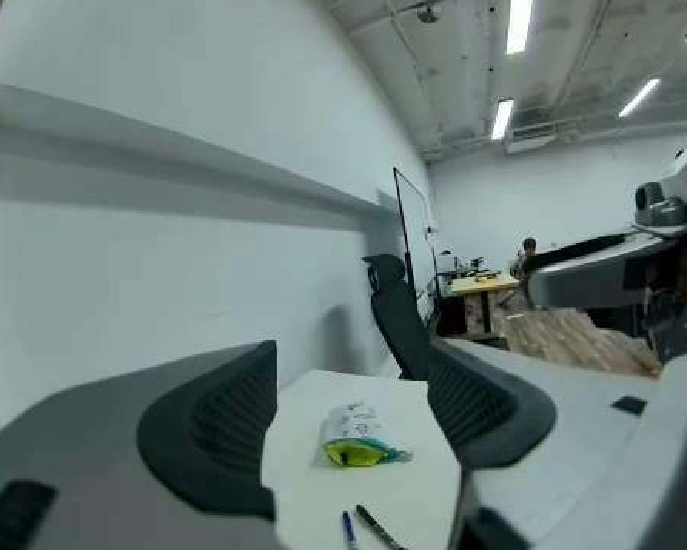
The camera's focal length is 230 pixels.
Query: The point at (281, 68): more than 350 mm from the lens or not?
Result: Yes.
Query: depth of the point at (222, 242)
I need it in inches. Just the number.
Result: 26.0
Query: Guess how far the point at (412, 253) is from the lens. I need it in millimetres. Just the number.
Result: 1476
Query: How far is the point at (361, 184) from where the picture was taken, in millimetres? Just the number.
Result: 1233
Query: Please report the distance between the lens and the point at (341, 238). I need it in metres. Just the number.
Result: 1.297
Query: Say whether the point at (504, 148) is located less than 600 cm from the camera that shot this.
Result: Yes.
